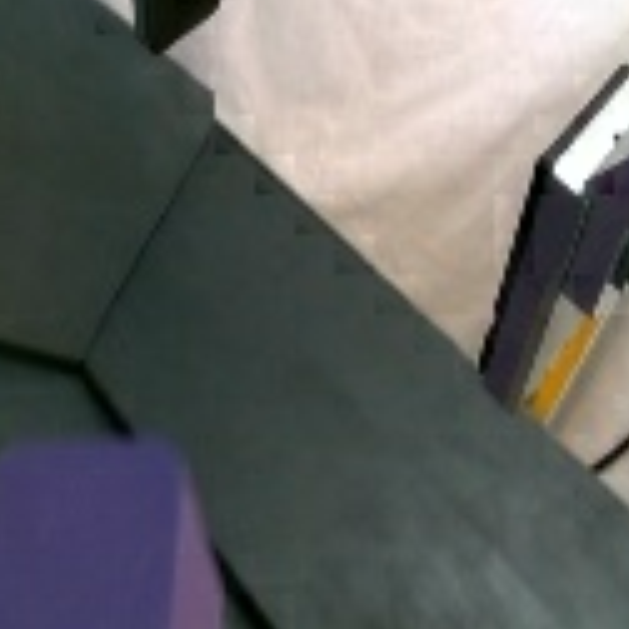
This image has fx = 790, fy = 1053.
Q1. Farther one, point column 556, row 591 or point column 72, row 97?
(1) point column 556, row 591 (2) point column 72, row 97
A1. 2

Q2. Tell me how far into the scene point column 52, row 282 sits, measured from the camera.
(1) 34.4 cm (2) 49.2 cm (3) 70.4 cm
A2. 2

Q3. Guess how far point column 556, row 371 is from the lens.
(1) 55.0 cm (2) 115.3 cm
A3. 1

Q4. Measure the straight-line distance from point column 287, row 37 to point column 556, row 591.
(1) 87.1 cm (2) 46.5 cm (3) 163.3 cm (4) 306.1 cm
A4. 2

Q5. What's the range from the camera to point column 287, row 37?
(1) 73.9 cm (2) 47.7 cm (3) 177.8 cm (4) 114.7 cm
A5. 1

